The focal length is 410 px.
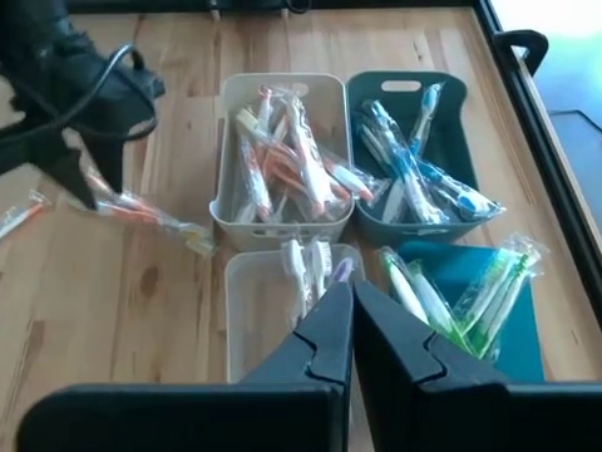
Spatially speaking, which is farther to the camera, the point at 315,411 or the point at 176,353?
the point at 176,353

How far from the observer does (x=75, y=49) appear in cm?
30.3

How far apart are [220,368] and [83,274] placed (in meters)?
0.180

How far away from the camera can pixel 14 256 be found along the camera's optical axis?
0.446 m

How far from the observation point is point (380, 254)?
1.171 feet

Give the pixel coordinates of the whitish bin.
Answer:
(282, 220)

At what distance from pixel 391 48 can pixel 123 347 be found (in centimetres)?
53.5

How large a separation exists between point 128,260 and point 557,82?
1984mm

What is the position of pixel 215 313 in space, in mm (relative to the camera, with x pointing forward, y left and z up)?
(416, 87, -88)

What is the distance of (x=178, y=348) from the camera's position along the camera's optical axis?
40.0 cm

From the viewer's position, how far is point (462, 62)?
592 mm

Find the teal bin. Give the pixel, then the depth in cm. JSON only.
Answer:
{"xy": [519, 334], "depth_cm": 34.7}

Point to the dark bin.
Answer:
(375, 211)

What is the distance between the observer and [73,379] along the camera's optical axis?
387mm

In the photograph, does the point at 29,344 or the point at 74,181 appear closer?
the point at 74,181

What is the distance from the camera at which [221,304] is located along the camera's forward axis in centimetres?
42.1

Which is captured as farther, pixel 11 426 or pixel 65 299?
pixel 65 299

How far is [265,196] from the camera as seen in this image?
0.384 metres

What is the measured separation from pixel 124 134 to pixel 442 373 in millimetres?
323

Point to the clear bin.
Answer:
(253,313)

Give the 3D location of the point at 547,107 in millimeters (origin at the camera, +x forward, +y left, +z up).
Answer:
(1677, -1052, 507)
